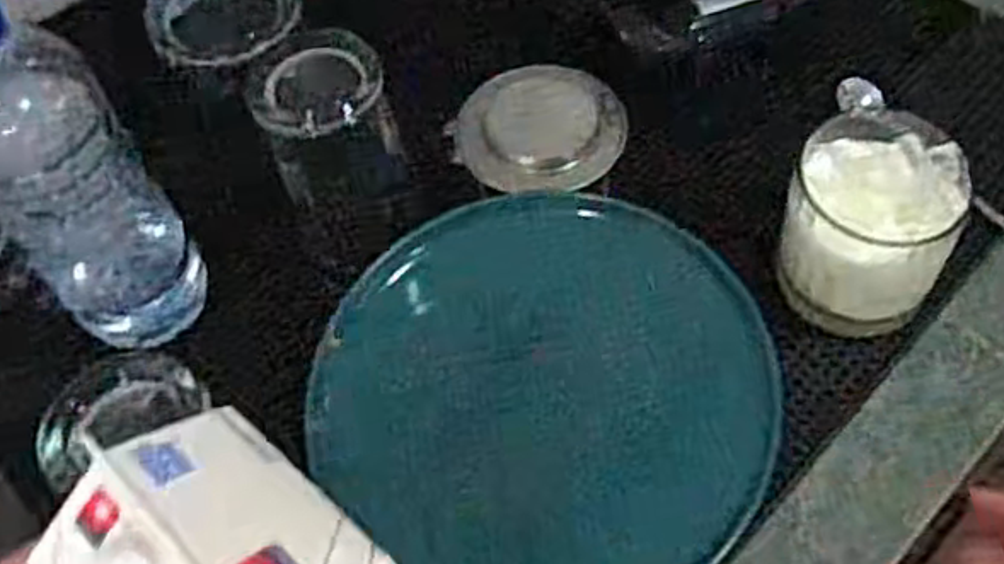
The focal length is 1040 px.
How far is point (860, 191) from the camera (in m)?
0.49
